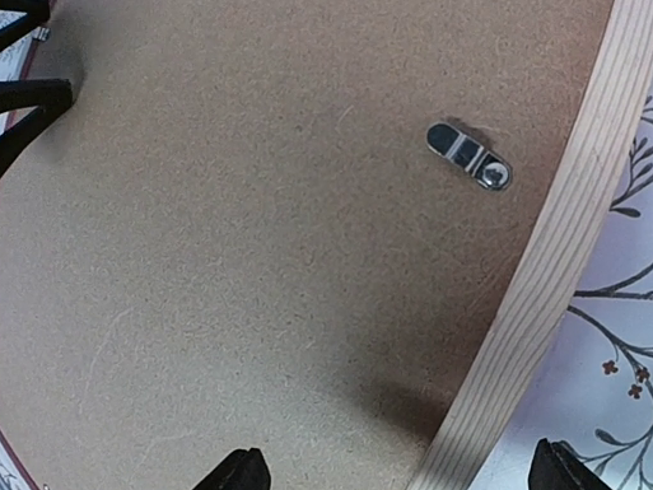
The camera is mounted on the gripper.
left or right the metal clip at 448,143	right
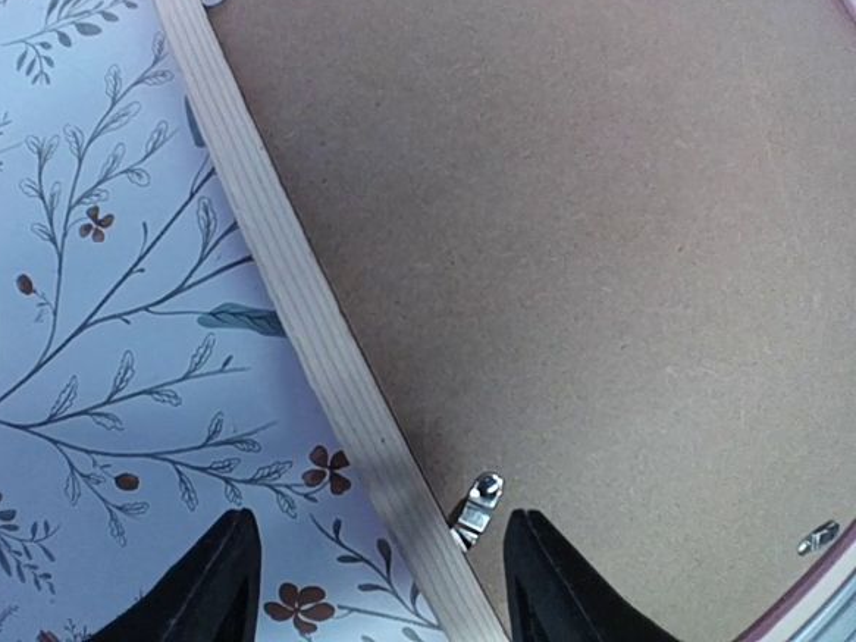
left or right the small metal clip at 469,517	right
